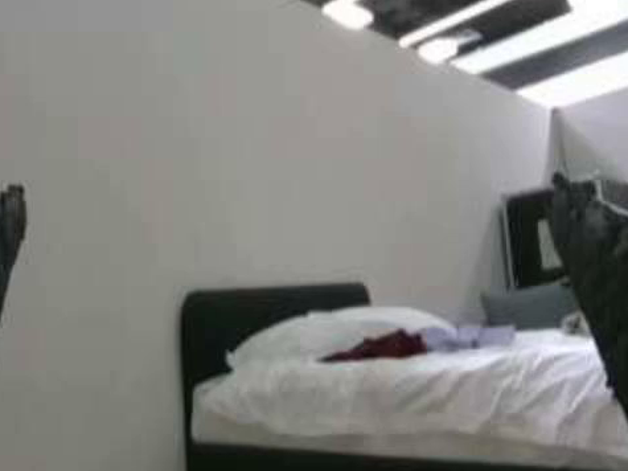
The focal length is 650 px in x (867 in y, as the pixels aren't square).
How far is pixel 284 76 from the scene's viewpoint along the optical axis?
351.3 cm

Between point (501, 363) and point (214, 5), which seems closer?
point (501, 363)

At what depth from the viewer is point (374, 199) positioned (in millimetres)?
4016

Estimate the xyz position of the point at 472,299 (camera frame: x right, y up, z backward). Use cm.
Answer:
(112.1, -34.2, -483.5)

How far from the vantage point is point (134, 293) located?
2635 millimetres

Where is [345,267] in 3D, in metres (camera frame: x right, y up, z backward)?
(0.168, -0.136, -3.739)

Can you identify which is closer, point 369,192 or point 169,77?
point 169,77

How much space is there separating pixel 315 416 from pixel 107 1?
5.129 ft

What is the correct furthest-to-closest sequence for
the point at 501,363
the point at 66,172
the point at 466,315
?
the point at 466,315
the point at 66,172
the point at 501,363

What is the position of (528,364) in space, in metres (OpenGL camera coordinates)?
(0.583, -0.266, -1.875)

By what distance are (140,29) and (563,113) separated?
186.62 inches

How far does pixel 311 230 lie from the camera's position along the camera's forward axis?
3541mm

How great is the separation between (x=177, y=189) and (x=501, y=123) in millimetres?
3480

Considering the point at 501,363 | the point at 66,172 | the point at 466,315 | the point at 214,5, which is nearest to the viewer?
the point at 501,363

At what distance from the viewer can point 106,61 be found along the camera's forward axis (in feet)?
8.68

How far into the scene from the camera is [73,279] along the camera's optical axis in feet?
7.96

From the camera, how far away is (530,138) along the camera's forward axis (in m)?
5.99

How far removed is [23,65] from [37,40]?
0.11 m

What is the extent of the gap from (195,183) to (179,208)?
0.14 meters

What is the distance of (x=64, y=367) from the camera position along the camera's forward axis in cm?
236.7

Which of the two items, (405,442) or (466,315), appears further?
(466,315)

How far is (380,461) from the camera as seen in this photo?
2.14 metres

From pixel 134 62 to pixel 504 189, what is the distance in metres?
3.55
